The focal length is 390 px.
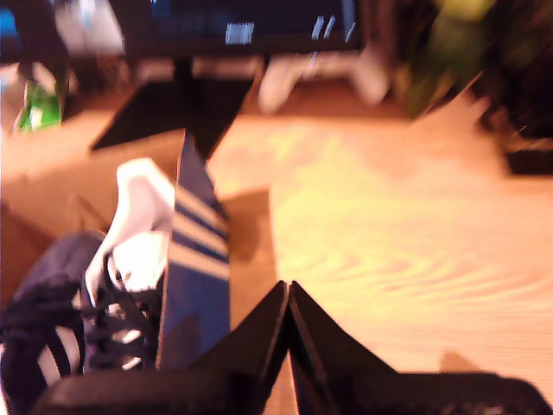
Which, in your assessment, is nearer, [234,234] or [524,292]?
[524,292]

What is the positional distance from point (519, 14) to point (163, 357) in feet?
1.088

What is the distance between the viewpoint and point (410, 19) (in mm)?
396

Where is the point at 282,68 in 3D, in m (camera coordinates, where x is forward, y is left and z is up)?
(0.489, -0.001, 0.172)

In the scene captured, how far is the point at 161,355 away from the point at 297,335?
0.401ft

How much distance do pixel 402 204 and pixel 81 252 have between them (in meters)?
0.286

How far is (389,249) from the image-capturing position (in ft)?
1.091

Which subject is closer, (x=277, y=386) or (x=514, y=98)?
(x=277, y=386)

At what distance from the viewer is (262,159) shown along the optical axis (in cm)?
44.9

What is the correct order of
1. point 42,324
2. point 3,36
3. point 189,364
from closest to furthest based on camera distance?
point 189,364 < point 42,324 < point 3,36

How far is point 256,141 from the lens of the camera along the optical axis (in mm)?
474

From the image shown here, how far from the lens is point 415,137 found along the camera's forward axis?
16.48 inches

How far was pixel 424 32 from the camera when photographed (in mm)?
365

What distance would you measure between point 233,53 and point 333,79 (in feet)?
0.626

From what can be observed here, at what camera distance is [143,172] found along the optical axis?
31.0 cm

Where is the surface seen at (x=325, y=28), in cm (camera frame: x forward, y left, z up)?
(33.2, -3.7, 15.0)

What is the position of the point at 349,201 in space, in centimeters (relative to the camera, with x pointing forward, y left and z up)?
(37.8, -6.5, 0.5)

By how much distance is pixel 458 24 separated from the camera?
29.1cm

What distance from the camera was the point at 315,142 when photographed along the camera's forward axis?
0.448 meters

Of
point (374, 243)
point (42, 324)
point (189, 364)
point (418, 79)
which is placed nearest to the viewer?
point (189, 364)

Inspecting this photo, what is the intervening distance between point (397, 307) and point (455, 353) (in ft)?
0.161

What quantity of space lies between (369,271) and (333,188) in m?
0.104

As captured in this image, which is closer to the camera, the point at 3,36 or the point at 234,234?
the point at 234,234
